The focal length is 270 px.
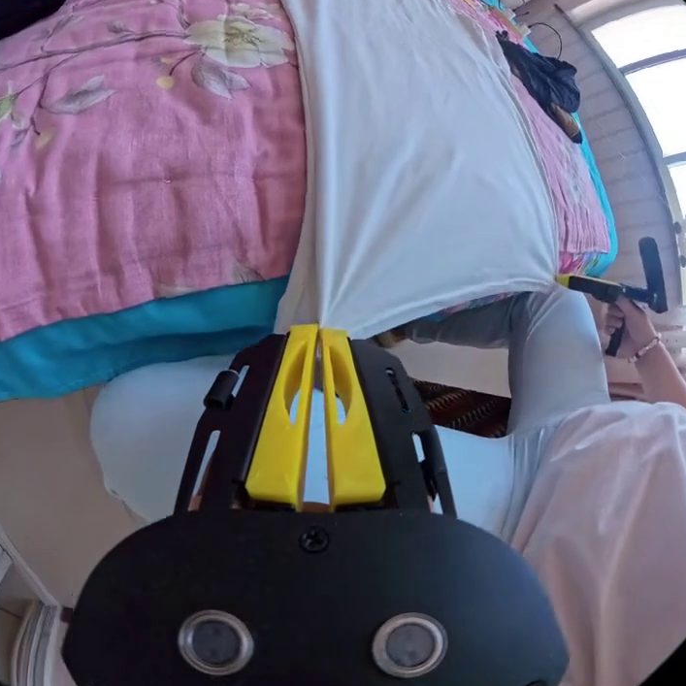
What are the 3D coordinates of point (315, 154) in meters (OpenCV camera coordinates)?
(-0.020, -0.150, 0.186)

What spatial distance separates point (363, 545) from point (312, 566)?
1.1 centimetres

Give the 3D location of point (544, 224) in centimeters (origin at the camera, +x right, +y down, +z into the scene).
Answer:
(37.2, -20.6, 39.0)

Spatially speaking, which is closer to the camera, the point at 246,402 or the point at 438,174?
the point at 246,402

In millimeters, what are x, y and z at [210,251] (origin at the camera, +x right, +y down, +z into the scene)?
(-93, -63, 170)

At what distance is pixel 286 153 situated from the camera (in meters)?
0.18

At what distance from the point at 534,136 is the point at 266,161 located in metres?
0.61

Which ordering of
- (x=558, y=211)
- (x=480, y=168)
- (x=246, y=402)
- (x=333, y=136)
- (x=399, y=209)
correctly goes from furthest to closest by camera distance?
(x=558, y=211), (x=480, y=168), (x=399, y=209), (x=333, y=136), (x=246, y=402)

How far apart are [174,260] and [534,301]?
2.180ft

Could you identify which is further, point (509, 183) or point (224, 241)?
point (509, 183)

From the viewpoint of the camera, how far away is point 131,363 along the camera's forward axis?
19.7 centimetres

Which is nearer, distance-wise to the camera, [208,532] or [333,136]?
[208,532]

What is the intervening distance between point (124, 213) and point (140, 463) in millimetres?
185

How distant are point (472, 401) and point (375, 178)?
54.6 centimetres

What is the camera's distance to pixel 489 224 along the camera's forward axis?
30.2 cm

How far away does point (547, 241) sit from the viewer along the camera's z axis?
0.40 m

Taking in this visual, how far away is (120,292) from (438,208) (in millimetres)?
295

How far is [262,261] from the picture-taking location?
0.19 meters

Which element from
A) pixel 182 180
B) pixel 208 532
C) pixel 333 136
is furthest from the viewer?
pixel 333 136

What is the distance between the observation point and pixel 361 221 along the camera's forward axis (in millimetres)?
213

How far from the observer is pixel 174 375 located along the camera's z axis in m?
0.20

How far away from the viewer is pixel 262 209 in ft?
0.60

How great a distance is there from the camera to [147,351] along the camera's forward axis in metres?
0.20
